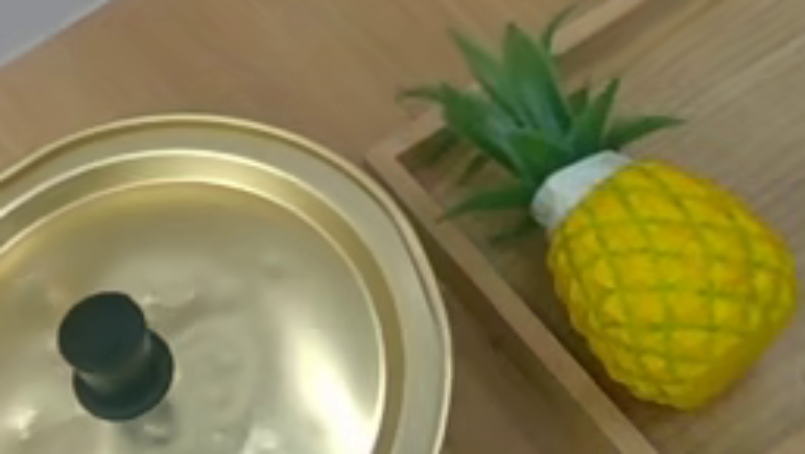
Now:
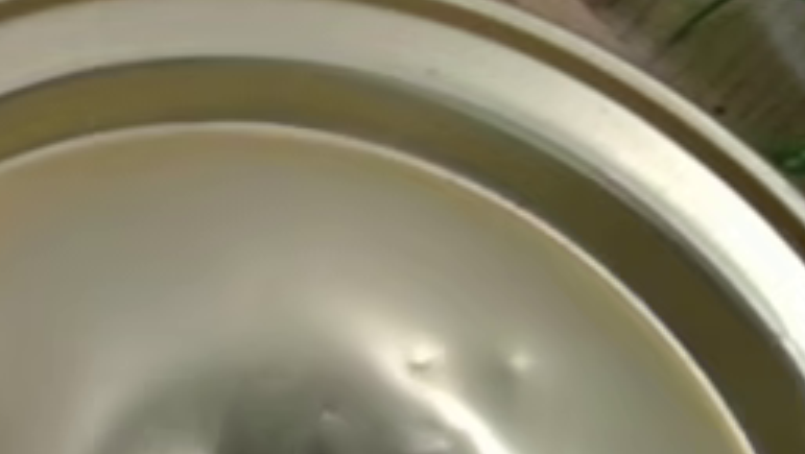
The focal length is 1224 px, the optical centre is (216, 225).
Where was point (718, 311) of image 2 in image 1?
[361, 248]
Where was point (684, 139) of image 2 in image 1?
[356, 183]
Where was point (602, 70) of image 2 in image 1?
[328, 158]
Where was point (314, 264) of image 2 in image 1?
[209, 232]
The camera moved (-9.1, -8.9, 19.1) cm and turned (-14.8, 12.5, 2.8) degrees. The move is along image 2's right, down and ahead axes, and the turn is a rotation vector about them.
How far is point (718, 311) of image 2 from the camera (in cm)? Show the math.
Same point in image 1: (361, 248)
Lens distortion: small
With the camera's turn undone = (361, 248) rotated by (14.8, -12.5, -2.8) degrees = (85, -76)
Parallax in x = 85 − 718 = -633 px
Pixels from centre = 85 − 216 = -131 px
Depth = (focal length × move right − pixels from centre × move ahead) ÷ parallax = (1224 × (-9.1) − (-131) × 19.1) ÷ (-633) = (-11138.4 − (-2502.1)) ÷ (-633) = -8636.3 ÷ (-633) = 13.6 cm
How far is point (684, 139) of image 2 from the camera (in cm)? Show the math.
Same point in image 1: (356, 183)
Lens distortion: small
With the camera's turn undone = (356, 183) rotated by (14.8, -12.5, -2.8) degrees = (76, -145)
Parallax in x = 76 − 684 = -608 px
Pixels from centre = 76 − 216 = -140 px
Depth = (focal length × move right − pixels from centre × move ahead) ÷ parallax = (1224 × (-9.1) − (-140) × 19.1) ÷ (-608) = (-11138.4 − (-2674)) ÷ (-608) = -8464.4 ÷ (-608) = 13.9 cm
